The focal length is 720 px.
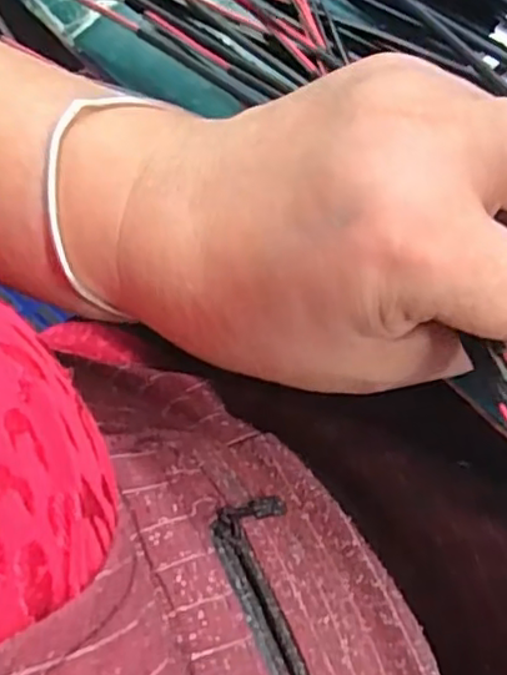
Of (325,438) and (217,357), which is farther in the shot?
(325,438)

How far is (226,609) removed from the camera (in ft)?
0.68

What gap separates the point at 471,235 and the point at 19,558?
0.355ft

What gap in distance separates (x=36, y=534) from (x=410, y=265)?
0.293 feet

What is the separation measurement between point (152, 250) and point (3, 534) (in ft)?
0.26

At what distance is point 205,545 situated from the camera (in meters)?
0.22

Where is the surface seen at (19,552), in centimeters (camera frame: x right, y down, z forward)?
(-4.1, 3.8, 13.9)

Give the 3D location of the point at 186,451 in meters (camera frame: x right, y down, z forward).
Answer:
(-0.021, 0.037, 0.247)

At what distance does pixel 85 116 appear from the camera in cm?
20.2

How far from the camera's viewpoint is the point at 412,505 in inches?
12.02

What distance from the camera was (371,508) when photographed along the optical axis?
0.32 m

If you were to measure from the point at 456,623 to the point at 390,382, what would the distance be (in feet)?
0.56

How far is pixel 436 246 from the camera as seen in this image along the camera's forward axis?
0.481 ft

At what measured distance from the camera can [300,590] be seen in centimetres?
23.3

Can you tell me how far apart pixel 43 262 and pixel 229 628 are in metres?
0.11

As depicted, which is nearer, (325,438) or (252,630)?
(252,630)

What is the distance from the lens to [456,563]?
0.30 m

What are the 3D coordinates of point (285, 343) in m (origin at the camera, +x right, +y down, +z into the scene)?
(0.008, 0.001, 0.170)

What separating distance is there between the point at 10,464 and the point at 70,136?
9.5 cm

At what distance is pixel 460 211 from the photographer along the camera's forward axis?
14.7 centimetres
